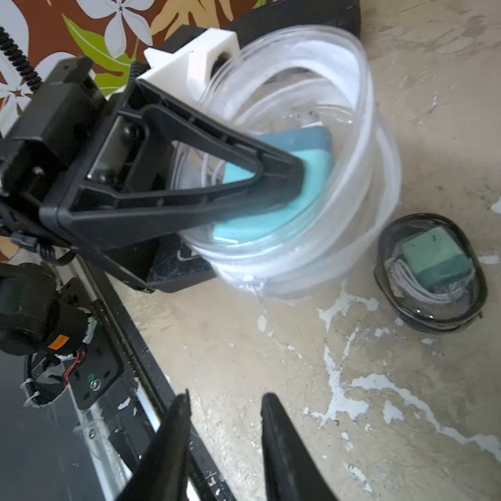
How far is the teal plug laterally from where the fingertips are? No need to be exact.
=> 32 millimetres right, roughly.
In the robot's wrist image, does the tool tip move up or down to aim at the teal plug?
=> Up, in the camera frame.
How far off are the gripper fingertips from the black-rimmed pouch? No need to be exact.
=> 254 millimetres.
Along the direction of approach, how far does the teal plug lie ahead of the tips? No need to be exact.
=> 35 millimetres or so.
